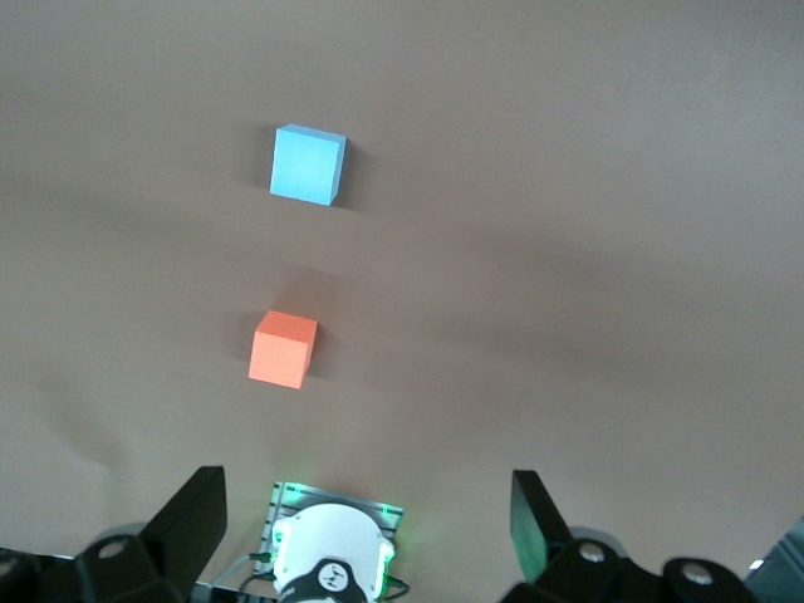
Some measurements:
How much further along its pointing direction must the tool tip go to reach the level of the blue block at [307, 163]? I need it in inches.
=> roughly 12.5in
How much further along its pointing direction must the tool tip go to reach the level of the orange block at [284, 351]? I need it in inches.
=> roughly 15.1in
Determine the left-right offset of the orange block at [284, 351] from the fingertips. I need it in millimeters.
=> left: 122mm
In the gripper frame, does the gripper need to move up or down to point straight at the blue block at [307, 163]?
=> up
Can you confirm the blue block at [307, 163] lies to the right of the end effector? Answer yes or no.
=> no
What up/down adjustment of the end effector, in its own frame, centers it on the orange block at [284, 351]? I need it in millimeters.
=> down: 39mm
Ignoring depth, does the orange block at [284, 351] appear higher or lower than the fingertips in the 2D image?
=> higher
